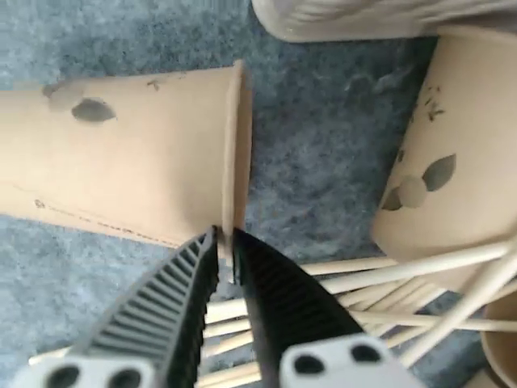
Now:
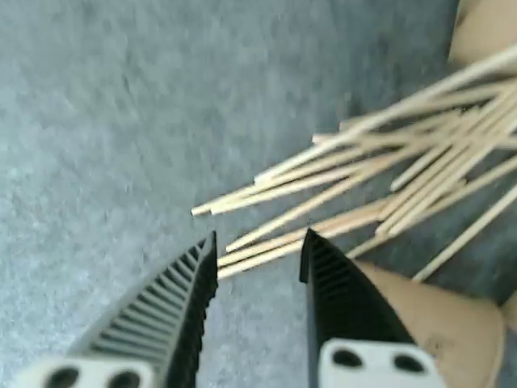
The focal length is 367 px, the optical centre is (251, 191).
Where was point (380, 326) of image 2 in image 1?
on the gripper
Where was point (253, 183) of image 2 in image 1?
hidden
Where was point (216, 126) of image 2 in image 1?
[63, 269]
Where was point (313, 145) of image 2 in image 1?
hidden
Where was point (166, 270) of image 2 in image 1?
on the gripper
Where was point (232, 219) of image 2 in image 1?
hidden
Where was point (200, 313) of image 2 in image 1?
on the gripper
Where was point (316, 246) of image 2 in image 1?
on the gripper
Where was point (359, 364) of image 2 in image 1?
on the gripper
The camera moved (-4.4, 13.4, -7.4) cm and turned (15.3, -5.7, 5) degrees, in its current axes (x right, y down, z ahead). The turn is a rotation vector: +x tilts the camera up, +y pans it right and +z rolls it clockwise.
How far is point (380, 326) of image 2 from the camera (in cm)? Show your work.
Same point in image 1: it moves with the camera, so can't triangulate
Depth by eye ~ 8.5 cm
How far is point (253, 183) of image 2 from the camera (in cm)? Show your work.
Same point in image 1: hidden, so can't triangulate
Depth by eye ~ 24.9 cm
